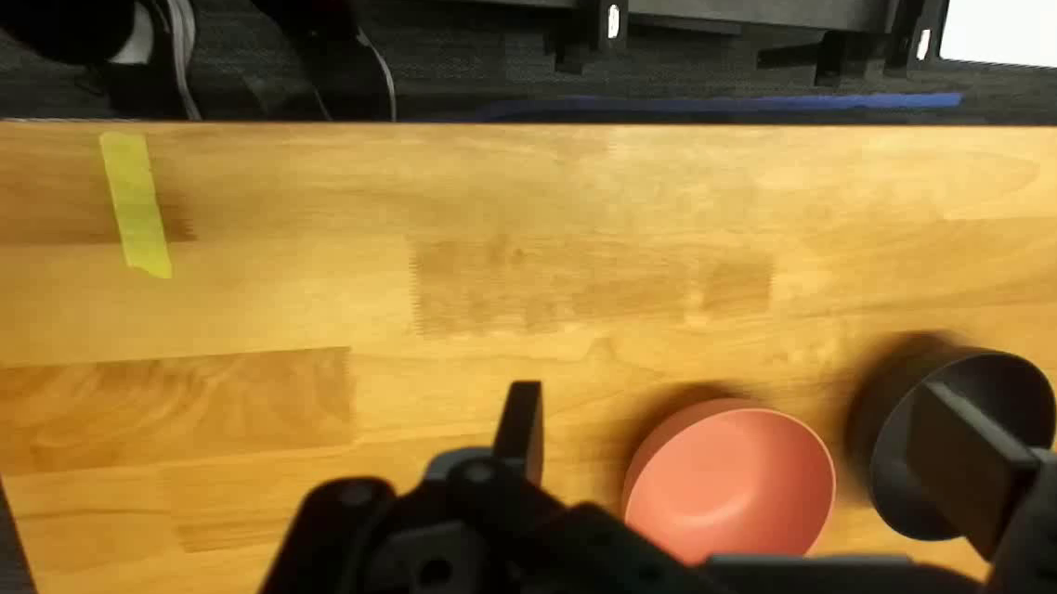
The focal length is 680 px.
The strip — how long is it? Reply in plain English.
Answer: Roughly 87 mm at its longest.
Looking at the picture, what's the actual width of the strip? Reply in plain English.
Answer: 26 mm or so.
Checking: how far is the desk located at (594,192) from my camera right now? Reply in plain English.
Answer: 480 mm.
